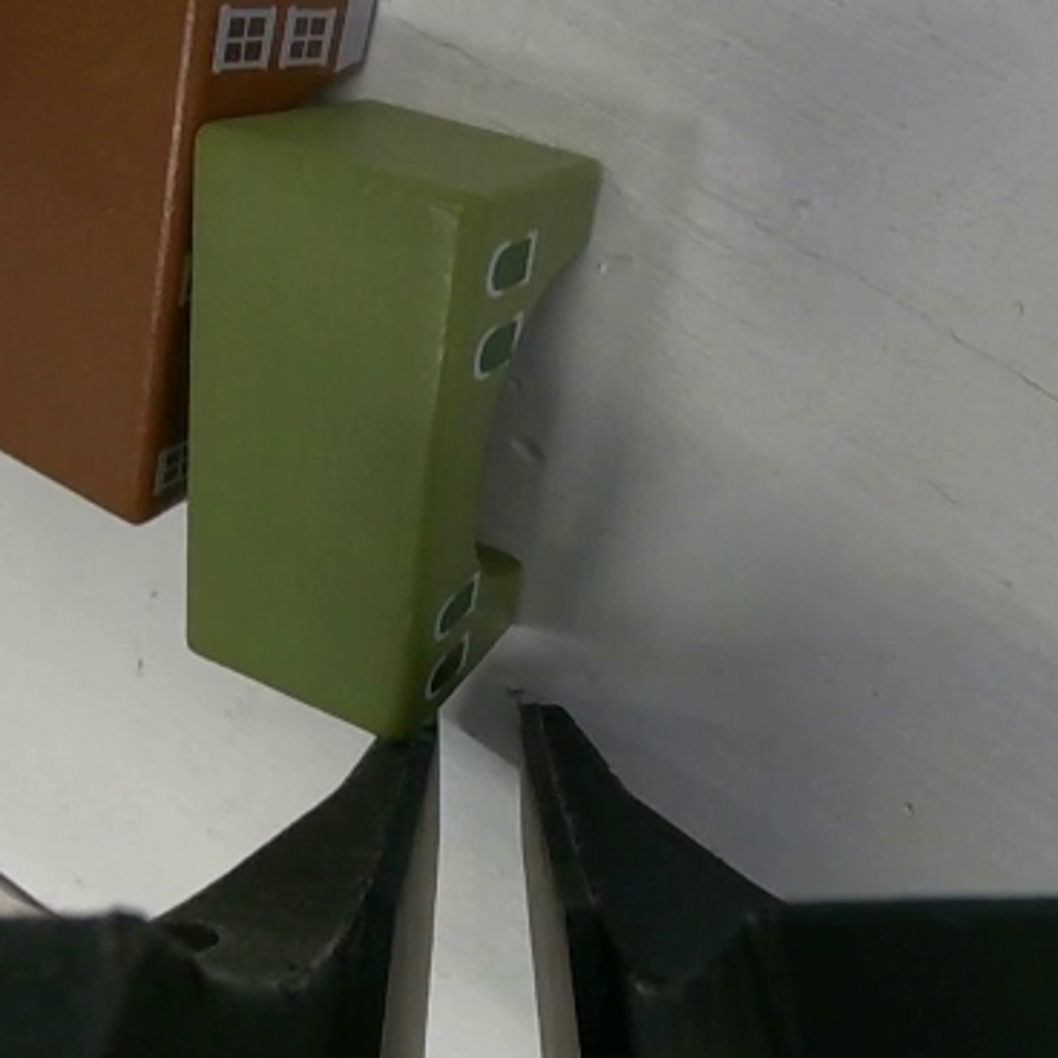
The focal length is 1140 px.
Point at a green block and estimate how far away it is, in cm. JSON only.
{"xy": [378, 242], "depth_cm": 10.0}
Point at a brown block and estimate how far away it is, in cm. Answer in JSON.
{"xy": [127, 21], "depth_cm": 10.2}
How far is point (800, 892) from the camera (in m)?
0.14
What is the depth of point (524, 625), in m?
0.15
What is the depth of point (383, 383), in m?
0.10
